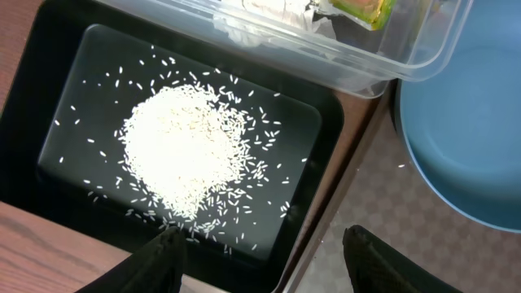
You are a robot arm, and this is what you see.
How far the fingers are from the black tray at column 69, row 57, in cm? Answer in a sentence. Measured at the fingertips, my distance to the black tray is 27.3 centimetres.
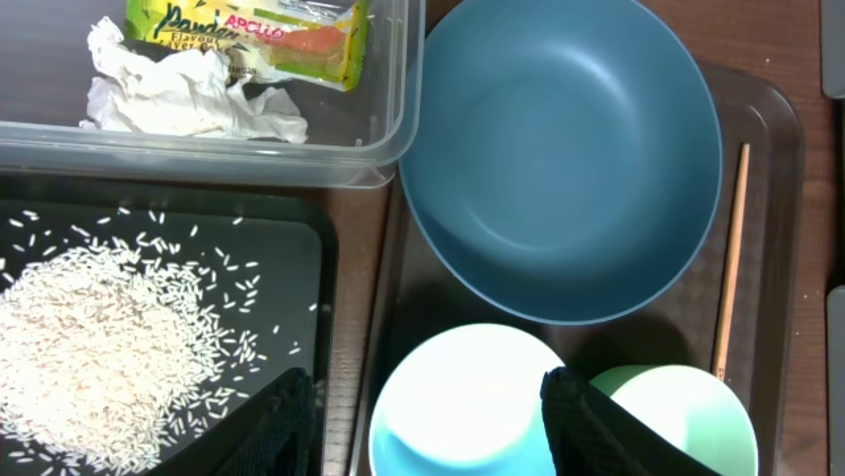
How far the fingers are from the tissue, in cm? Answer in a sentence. Measured at the fingertips, my distance to the tissue is 20.5 centimetres.
